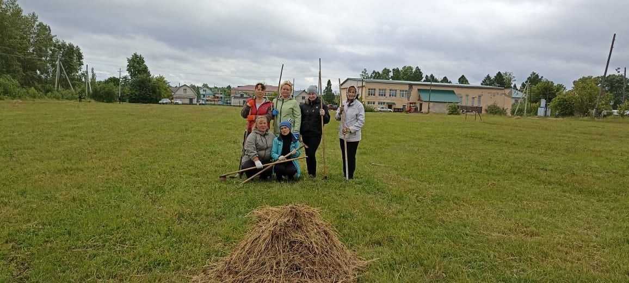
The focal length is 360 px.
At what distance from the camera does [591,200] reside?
6223mm

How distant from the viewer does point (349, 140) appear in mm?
6805

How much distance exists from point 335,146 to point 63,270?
9294mm

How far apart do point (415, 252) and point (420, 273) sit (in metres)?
0.41

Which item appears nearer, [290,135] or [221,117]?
[290,135]

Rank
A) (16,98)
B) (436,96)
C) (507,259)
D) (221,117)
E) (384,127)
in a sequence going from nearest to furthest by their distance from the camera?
(507,259), (384,127), (221,117), (16,98), (436,96)

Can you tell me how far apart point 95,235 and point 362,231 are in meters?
3.06

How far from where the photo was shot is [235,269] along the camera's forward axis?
3.08 m

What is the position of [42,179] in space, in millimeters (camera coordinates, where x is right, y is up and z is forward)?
(-4731, -658, 6250)

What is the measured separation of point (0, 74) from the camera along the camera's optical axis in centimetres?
5053

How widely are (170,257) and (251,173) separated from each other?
2990 millimetres

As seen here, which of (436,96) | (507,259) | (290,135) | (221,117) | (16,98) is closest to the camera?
(507,259)

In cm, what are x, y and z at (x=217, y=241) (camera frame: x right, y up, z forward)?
(-107, -111, 398)

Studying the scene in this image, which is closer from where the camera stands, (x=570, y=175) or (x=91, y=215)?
(x=91, y=215)

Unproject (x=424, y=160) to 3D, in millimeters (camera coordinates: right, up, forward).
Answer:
(2990, -509, 9742)

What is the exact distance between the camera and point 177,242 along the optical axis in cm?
394

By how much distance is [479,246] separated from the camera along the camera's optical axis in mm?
4070

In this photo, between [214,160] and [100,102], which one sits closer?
[214,160]

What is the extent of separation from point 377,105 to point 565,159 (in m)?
64.6

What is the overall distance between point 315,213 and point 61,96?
2277 inches

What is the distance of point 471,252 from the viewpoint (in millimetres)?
3914

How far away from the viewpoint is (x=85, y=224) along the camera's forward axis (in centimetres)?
430

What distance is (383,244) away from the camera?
4.05 metres
